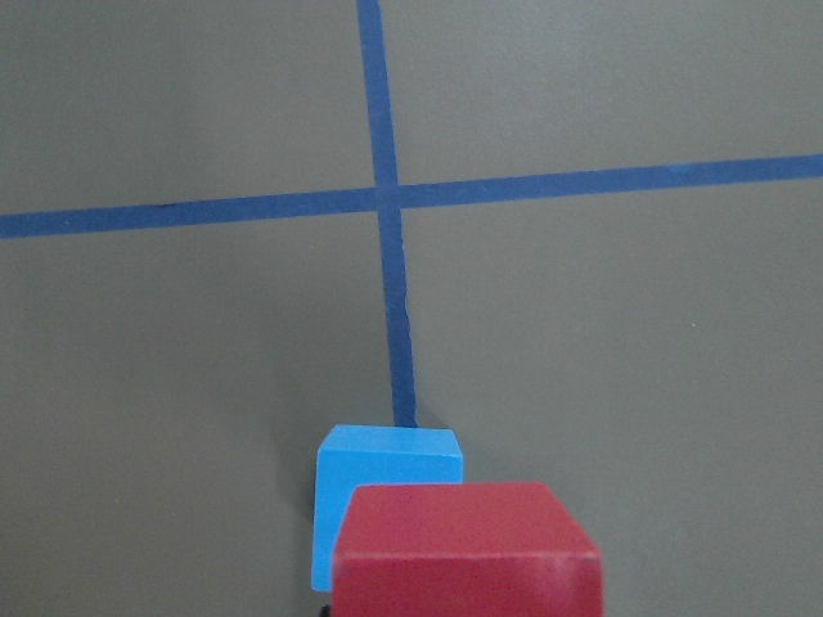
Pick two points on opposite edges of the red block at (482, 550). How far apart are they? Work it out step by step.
True span ≈ 5.3 cm
Endpoints: (334, 550), (597, 550)
Span in the image = 597 − 334 = 263 px
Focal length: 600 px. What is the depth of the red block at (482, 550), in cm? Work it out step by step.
Distance = focal length × true span ÷ span in the image = 600 × 5.3 ÷ 263 = 12.1 cm
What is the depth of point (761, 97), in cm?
26.0
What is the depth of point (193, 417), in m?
0.253
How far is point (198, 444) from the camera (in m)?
0.253
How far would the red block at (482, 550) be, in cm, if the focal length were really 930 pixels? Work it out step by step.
Distance = focal length × true span ÷ span in the image = 930 × 5.3 ÷ 263 = 18.7 cm
